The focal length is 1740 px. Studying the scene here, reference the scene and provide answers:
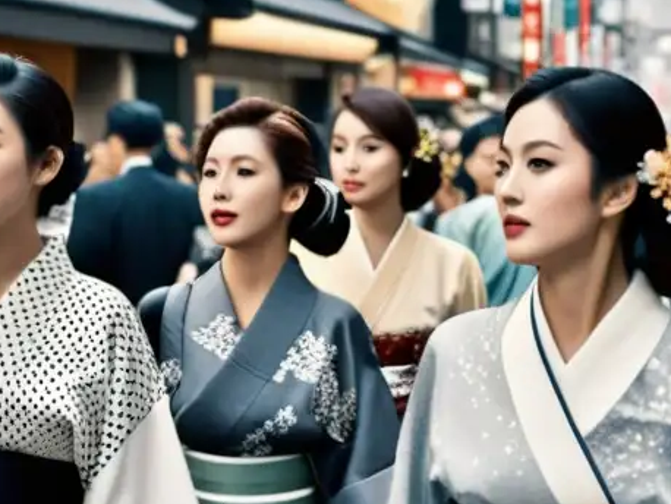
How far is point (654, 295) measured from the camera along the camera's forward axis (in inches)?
118

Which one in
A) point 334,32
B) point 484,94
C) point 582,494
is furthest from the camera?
point 484,94

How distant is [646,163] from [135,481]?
3.66 ft

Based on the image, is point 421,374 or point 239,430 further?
point 239,430

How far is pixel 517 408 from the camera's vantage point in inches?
115

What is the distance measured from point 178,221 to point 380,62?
27978mm

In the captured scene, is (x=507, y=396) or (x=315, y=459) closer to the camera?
(x=507, y=396)

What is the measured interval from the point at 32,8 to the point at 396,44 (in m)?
16.7

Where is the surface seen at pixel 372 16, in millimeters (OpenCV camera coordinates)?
(727, -4598, 34167)

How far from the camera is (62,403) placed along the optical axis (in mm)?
3155

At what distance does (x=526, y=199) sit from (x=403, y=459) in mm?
513

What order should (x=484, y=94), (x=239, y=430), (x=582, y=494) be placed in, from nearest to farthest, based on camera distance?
(x=582, y=494), (x=239, y=430), (x=484, y=94)

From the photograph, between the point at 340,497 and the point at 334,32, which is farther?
the point at 334,32

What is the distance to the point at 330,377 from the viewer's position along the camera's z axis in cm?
395

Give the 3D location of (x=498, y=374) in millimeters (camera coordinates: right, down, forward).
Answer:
(275, 206, 2972)

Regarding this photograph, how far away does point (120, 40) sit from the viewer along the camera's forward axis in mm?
19453

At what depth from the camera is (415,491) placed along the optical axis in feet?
9.99

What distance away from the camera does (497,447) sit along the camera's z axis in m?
2.91

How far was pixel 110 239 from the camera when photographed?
769 cm

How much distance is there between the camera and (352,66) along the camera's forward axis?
32.8 meters

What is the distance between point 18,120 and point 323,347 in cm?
104

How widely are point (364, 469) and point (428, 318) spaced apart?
129 centimetres

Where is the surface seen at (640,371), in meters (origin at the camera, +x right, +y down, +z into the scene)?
(0.50, 0.20, 2.90)
